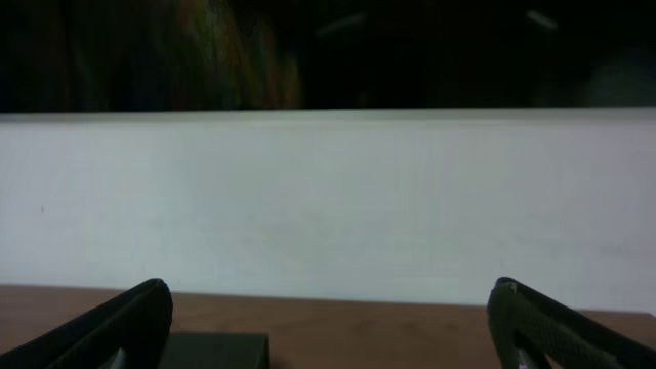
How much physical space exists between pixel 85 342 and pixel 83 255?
826 mm

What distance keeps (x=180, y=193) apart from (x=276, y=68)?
33.1 cm

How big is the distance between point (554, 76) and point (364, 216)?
469mm

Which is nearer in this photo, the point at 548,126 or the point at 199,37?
the point at 548,126

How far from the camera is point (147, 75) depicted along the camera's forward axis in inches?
29.66

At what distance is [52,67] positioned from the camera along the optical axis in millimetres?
774

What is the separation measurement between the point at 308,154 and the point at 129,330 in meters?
0.565

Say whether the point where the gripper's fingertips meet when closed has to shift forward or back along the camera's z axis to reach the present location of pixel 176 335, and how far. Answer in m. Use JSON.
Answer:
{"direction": "forward", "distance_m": 0.338}

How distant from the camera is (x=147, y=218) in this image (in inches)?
27.23

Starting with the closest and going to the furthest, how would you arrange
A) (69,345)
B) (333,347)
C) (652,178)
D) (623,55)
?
(69,345), (333,347), (652,178), (623,55)

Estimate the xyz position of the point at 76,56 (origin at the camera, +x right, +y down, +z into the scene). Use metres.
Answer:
(-0.579, -0.294, 0.766)

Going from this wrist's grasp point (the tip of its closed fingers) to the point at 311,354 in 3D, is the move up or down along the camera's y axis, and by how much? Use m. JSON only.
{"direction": "down", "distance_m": 0.233}

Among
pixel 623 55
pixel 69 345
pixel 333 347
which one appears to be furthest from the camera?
pixel 623 55

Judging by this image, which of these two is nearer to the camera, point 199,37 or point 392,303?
point 392,303

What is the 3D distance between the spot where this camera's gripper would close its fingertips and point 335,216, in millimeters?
557

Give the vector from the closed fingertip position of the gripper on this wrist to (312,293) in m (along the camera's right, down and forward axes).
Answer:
(-0.026, 0.192, 0.586)

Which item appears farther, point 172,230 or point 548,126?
point 172,230

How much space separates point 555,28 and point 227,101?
685 millimetres

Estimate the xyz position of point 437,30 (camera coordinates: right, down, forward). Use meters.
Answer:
(0.227, -0.309, 0.670)

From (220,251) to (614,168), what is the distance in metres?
0.757

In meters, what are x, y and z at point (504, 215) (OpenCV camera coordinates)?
(0.337, 0.061, 0.620)

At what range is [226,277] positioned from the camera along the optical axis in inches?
27.33

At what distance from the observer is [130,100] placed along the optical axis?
764 mm

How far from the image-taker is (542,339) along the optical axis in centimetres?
7.1

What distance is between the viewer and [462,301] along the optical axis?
0.654 m

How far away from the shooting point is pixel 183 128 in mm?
653

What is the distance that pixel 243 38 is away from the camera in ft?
2.366
